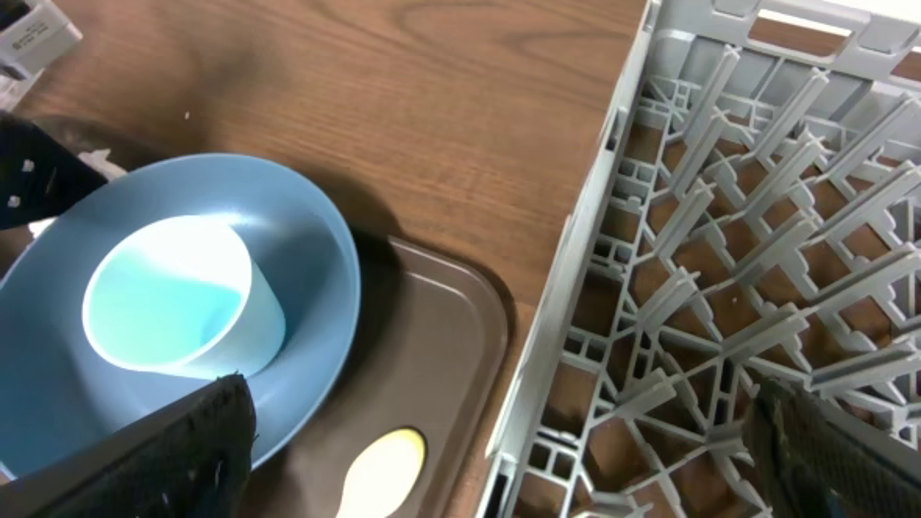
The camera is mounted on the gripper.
(1) For alignment with the blue plate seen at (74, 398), what lateral step should the arm take? Use centimeters.
Solution: Left 24.1 cm
(2) How far forward must the end effector still travel before its fingertips draw even with the blue plate? Use centimeters.
Solution: Roughly 14.8 cm
